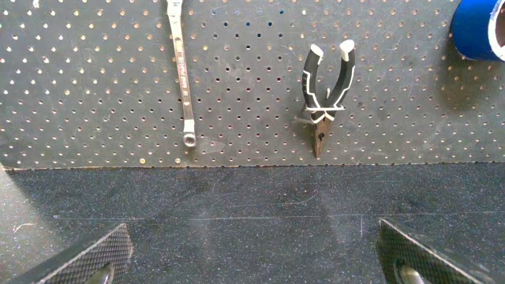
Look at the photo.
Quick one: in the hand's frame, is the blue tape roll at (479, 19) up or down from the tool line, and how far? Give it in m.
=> 0.071 metres up
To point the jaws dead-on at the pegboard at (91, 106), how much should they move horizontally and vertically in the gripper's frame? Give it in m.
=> 0.222 metres left / 0.034 metres down
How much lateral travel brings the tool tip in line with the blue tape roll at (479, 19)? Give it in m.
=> 0.233 metres right
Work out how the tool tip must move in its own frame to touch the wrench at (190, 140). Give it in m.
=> 0.097 metres left / 0.086 metres down / 0.250 metres forward
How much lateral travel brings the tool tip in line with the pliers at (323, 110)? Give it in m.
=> 0.078 metres right
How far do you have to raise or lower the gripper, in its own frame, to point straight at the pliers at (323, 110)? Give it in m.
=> 0.028 metres down
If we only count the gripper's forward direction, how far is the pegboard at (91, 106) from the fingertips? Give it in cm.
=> Around 23.8 centimetres
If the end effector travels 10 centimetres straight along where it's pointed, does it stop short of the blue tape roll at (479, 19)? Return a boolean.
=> True
